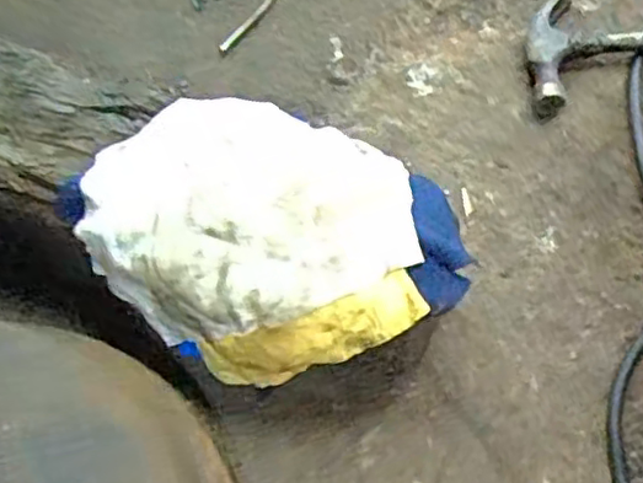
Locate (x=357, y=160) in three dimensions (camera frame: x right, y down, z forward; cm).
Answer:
(2.1, -4.5, 42.4)

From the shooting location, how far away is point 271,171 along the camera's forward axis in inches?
16.45

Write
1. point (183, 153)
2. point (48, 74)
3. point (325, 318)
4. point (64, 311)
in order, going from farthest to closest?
1. point (64, 311)
2. point (48, 74)
3. point (183, 153)
4. point (325, 318)

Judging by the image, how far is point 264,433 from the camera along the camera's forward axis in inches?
18.58

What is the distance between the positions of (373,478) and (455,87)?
0.921 feet

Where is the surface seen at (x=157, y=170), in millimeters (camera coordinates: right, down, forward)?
(-87, -39, 433)

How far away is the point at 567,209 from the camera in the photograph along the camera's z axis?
492 mm

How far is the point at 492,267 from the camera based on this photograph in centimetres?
48.6

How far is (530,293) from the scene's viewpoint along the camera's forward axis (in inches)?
18.80

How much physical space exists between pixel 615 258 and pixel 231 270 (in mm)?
248

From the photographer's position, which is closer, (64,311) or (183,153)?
(183,153)

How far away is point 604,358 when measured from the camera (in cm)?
45.1

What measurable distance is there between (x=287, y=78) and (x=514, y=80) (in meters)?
0.17

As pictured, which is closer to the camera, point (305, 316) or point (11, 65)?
point (305, 316)

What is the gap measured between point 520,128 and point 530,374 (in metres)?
0.18

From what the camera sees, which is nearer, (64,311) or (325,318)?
(325,318)

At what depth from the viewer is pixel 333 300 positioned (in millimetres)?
387

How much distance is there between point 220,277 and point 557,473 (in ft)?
0.73

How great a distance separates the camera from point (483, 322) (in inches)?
18.68

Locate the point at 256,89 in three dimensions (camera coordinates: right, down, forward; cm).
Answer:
(-4.6, -11.2, 57.5)

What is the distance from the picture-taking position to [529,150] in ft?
1.70

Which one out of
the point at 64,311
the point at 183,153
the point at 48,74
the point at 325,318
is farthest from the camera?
the point at 64,311

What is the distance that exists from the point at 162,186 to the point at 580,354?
0.878ft
